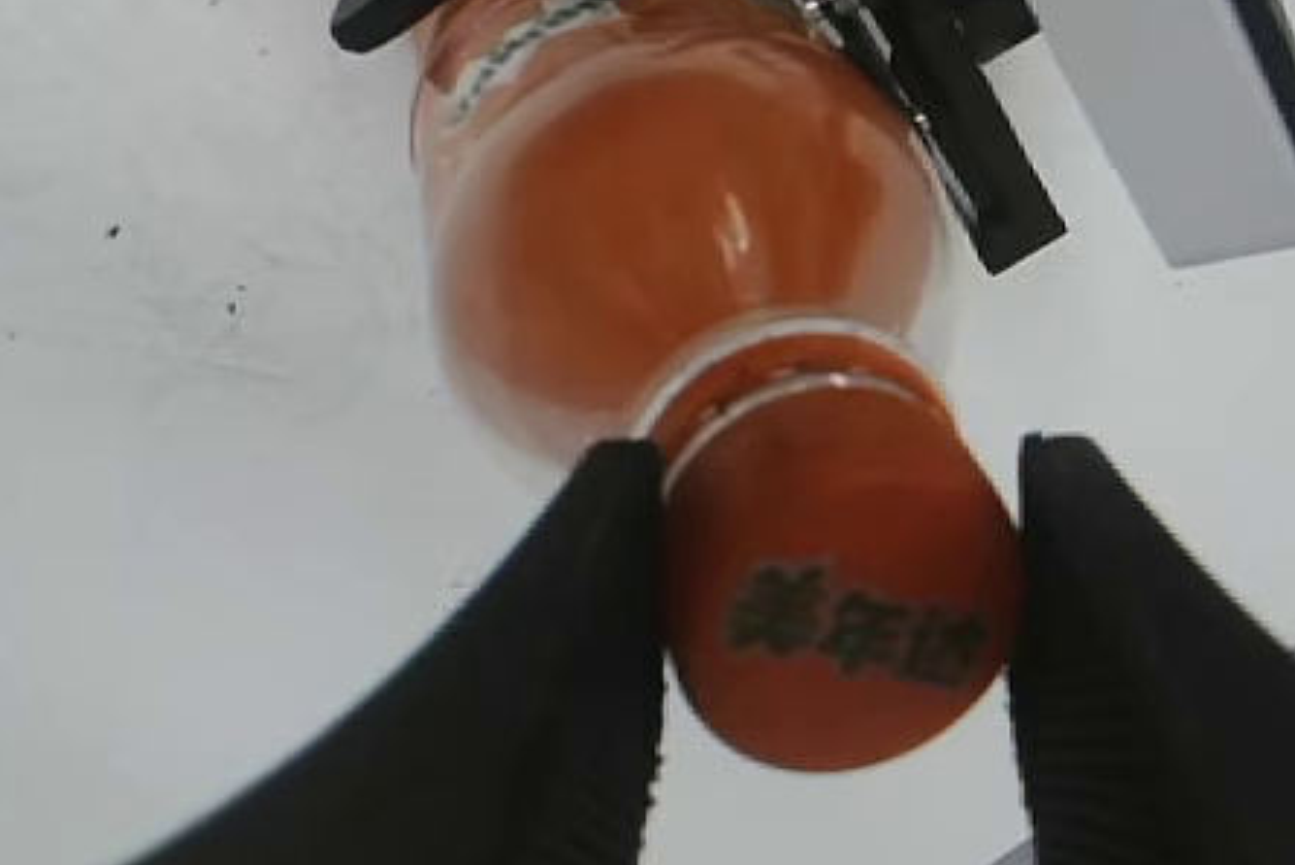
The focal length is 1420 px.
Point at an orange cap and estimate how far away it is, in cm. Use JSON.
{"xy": [842, 554], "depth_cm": 10.7}
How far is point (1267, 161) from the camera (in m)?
0.211
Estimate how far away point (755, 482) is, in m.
0.109
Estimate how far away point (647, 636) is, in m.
0.105
